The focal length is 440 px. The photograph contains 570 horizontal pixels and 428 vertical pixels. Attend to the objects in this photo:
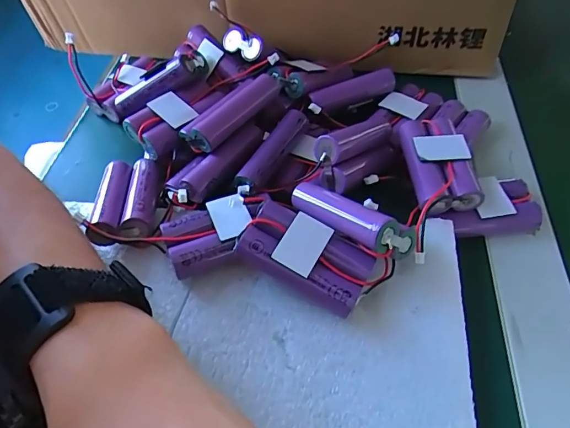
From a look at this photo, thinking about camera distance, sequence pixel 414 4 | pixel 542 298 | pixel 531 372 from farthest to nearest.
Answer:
pixel 414 4 → pixel 542 298 → pixel 531 372

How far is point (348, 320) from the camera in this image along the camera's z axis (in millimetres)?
224

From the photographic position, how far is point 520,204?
25.7cm

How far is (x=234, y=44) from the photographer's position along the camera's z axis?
318 millimetres

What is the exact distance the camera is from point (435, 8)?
0.318m

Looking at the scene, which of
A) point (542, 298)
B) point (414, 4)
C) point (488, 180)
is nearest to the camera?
point (542, 298)

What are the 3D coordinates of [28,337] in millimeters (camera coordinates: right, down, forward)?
(-96, 47, 165)

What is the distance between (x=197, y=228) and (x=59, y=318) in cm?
9.5

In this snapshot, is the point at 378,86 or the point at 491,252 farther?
the point at 378,86

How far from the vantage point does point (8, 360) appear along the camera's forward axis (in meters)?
0.170

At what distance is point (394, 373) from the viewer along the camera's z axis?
0.208 m

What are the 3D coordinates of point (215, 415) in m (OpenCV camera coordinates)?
(-0.023, 0.067, 0.145)

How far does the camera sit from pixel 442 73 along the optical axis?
0.363 metres

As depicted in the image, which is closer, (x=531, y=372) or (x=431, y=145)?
(x=531, y=372)

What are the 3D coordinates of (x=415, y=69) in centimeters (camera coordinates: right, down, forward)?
(10.9, -12.0, 36.5)

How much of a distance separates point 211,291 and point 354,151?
0.383 ft

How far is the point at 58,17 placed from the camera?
1.236ft

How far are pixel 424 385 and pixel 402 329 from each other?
2.8 centimetres

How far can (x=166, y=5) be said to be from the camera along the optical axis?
0.343 meters

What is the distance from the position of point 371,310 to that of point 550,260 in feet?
0.374

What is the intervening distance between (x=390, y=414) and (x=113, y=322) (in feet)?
0.413

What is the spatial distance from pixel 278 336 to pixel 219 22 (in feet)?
0.762

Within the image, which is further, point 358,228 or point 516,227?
point 516,227
